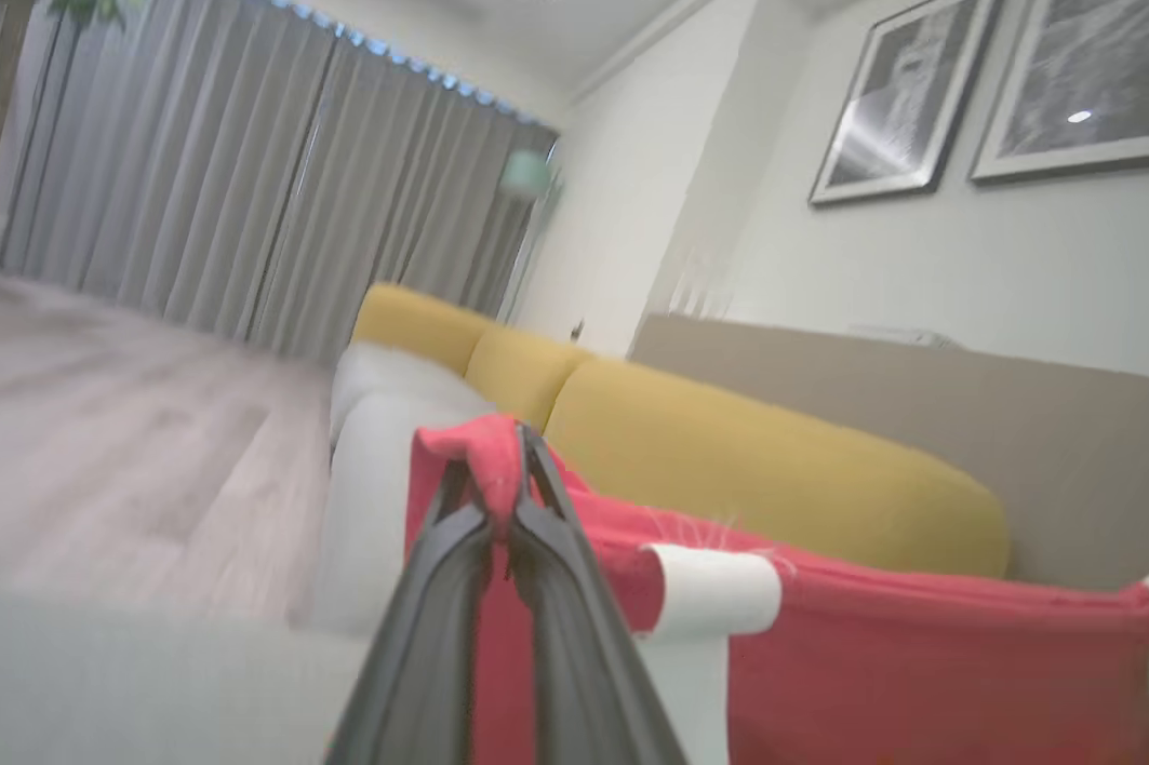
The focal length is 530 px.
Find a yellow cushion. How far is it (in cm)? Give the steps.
Position in the image: (676, 444)
Edge pixels: (554, 409), (1008, 544)
Span in the image = sqrt((1008 - 554)**2 + (544 - 409)**2) = 474 px
Real span ~ 110.3 cm
Depth = focal length * real span / span in the image = 530 * 110.3 / 474 = 123.3 cm
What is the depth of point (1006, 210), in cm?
113.8
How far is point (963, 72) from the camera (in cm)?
129.1
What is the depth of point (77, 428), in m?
1.429
